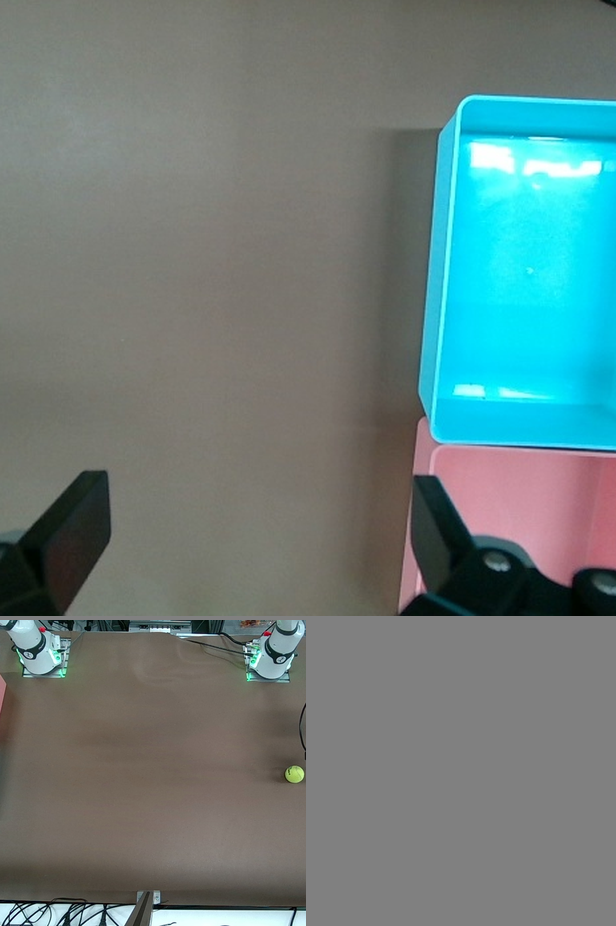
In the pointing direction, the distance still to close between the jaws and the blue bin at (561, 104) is 30.1 cm.
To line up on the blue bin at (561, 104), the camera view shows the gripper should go up.
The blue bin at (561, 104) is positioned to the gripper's right.
